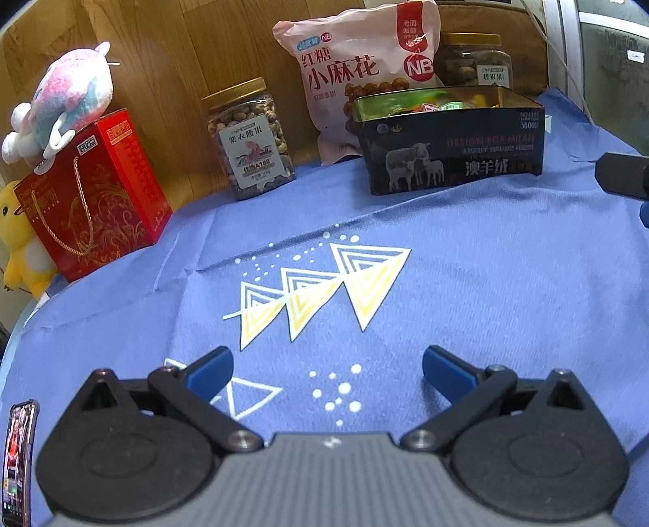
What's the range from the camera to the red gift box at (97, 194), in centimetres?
29.6 cm
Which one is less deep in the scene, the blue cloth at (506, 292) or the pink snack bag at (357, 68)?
the blue cloth
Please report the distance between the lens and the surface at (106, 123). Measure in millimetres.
262 mm
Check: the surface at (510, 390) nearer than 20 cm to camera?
yes
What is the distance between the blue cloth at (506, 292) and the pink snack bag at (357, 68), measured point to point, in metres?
0.326 m
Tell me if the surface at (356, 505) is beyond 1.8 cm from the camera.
yes
